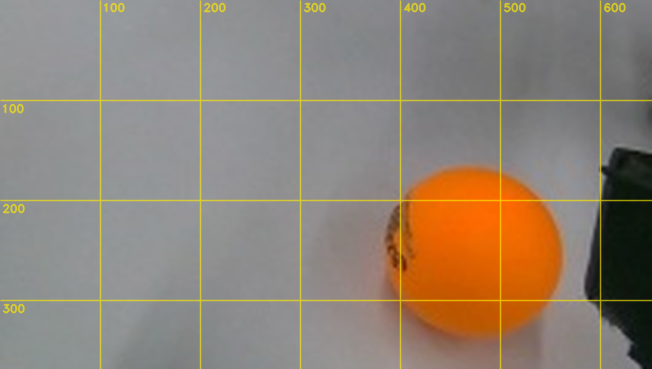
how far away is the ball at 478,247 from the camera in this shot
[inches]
~6.1 inches
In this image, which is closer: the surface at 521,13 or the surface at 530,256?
the surface at 530,256
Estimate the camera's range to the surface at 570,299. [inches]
~7.8 inches
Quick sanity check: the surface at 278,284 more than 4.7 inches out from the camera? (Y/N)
Y
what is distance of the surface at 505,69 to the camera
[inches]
~10.5 inches
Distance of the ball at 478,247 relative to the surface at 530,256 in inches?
~0.5 inches
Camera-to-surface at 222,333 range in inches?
~6.4 inches
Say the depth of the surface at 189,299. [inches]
~6.5 inches
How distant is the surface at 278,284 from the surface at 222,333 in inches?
~0.8 inches
